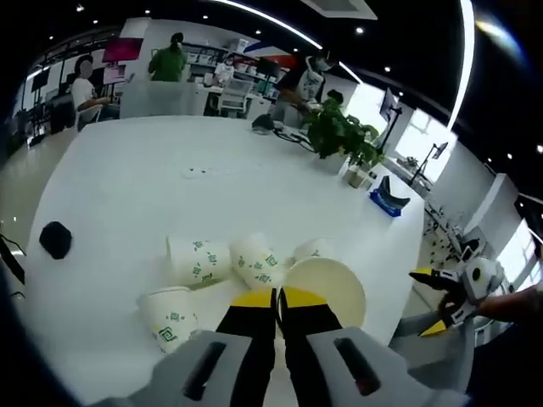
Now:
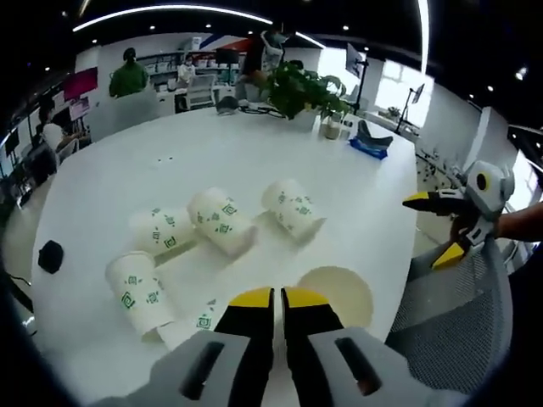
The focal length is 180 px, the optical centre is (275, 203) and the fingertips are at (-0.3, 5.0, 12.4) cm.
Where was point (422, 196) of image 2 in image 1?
[426, 271]
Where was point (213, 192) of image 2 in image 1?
[258, 240]
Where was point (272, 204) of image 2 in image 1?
[304, 258]
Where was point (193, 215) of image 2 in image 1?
[234, 256]
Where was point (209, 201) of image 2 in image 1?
[253, 248]
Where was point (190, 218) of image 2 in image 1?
[230, 257]
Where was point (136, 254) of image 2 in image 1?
[178, 290]
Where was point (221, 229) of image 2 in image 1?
[261, 278]
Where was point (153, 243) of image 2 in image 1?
[192, 277]
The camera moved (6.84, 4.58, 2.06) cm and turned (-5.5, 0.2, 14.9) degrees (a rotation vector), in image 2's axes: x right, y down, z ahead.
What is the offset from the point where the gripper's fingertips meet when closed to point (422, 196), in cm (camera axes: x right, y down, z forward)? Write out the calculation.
Match in image 1: (426, 271)
Lens distortion: too large to triangulate
Depth ≈ 21.4 cm
Right of the camera ≈ 23.1 cm
Down from the camera ≈ -1.1 cm
Offset = (right, down, depth) - fingertips = (23.1, -1.1, 21.4) - (-0.3, 5.0, 12.4) = (23.4, -6.1, 9.0) cm
If I closed now, would that point be between the fingertips? no
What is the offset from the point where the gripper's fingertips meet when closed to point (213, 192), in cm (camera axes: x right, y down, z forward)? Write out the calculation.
Match in image 1: (258, 240)
Lens distortion: small
With the camera's turn undone = (258, 240) rotated by (5.5, -0.2, -14.9) degrees = (265, 226)
Parallax in x = 265 - 213 = 52 px
Pixels from centre = 265 - 275 = -10 px
Depth = (focal length · move right - pixels from centre · move ahead) / parallax = (180 · 6.84 - (-10) · 2.06) / 52 = (1231.2 - (-20.6)) / 52 = 1251.8 / 52 = 24.1 cm
Right of the camera ≈ -8.7 cm
Down from the camera ≈ -1.5 cm
Offset = (right, down, depth) - fingertips = (-8.7, -1.5, 24.1) - (-0.3, 5.0, 12.4) = (-8.4, -6.5, 11.7) cm
If I closed now, would that point be between the fingertips? no
